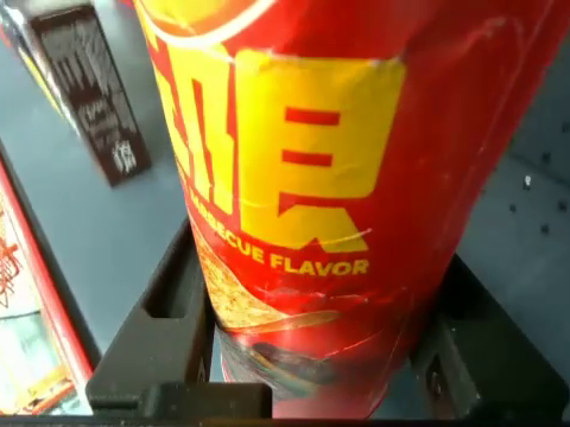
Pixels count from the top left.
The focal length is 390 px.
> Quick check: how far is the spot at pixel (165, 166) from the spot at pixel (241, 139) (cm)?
Approximately 34.7 cm
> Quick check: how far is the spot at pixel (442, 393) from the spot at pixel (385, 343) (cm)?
Approximately 1.6 cm
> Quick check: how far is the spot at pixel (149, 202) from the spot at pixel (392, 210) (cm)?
Approximately 33.0 cm
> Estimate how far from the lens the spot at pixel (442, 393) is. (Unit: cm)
Approximately 8.3 cm
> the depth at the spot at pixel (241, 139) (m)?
Approximately 0.048 m
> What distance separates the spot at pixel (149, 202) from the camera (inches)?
Approximately 13.9 in
